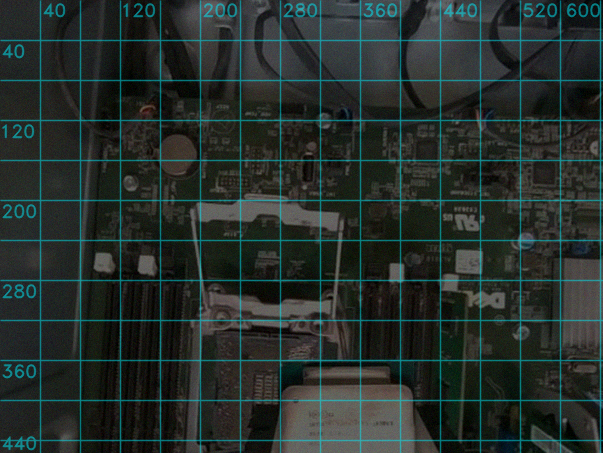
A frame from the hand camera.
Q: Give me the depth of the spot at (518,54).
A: Roughly 253 millimeters from the viewpoint.
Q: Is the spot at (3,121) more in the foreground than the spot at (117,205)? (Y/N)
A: Y
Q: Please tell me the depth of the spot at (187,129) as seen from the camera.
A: Roughly 245 millimeters from the viewpoint.
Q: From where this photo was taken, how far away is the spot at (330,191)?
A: That's 239 millimeters.
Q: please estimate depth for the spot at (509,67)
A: The depth is 229 millimeters.
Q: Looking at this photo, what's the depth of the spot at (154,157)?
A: 237 millimeters, roughly.
